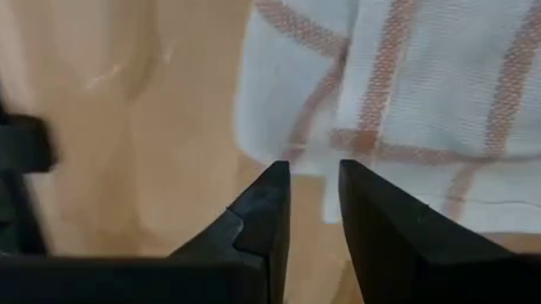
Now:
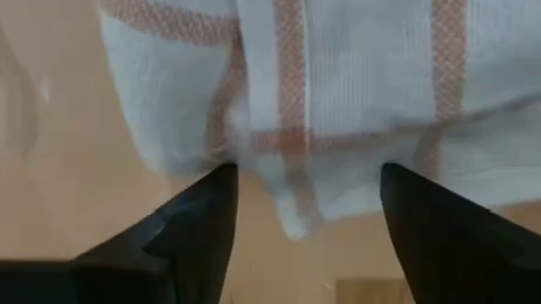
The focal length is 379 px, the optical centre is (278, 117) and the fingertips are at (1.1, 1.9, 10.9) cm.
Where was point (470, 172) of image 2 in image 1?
[494, 201]
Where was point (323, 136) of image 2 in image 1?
[390, 143]
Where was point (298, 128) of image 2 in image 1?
[373, 132]
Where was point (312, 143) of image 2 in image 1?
[380, 147]
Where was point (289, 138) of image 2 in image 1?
[363, 139]
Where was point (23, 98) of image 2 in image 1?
[149, 56]
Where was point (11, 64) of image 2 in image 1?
[150, 29]
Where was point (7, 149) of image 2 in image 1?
[118, 92]
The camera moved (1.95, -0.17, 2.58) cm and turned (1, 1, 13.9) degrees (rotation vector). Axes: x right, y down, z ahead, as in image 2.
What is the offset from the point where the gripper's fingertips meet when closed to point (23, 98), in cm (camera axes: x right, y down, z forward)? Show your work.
In image 1: (149, 56)
Lens distortion: small
Without the rotation = (149, 56) rotated by (-1, -1, -13.9) degrees = (132, 96)
Shift in x = 132 - 23 = 109 px
Pixels from centre = 132 - 278 = -146 px
Depth = (focal length * move right - pixels from centre * move ahead) / shift = (379 * 1.95 - (-146) * 2.58) / 109 = (739.05 - (-376.68)) / 109 = 1115.73 / 109 = 10.2 cm
Right of the camera = (x - centre x) * depth / focal length = (23 - 278) * 10.2 / 379 = -6.9 cm
Down from the camera = (y - centre y) * depth / focal length = (98 - 117) * 10.2 / 379 = -0.5 cm
From the fingertips = (right, down, depth) - fingertips = (-6.9, -0.5, 10.2) - (1.1, 1.9, 10.9) = (-8.0, -2.4, -0.7) cm
Between the fingers? no
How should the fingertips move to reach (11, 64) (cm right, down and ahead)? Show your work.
In image 1: (150, 29)
Lens distortion: small
Without the rotation = (150, 29) rotated by (-1, -1, -13.9) degrees = (126, 70)
Shift in x = 126 - 11 = 115 px
Pixels from centre = 126 - 278 = -152 px
Depth = (focal length * move right - pixels from centre * move ahead) / shift = (379 * 1.95 - (-152) * 2.58) / 115 = (739.05 - (-392.16)) / 115 = 1131.21 / 115 = 9.8 cm
Right of the camera = (x - centre x) * depth / focal length = (11 - 278) * 9.8 / 379 = -6.9 cm
Down from the camera = (y - centre y) * depth / focal length = (64 - 117) * 9.8 / 379 = -1.4 cm
From the fingertips = (right, down, depth) - fingertips = (-6.9, -1.4, 9.8) - (1.1, 1.9, 10.9) = (-8.0, -3.3, -1.1) cm
Between the fingers? no
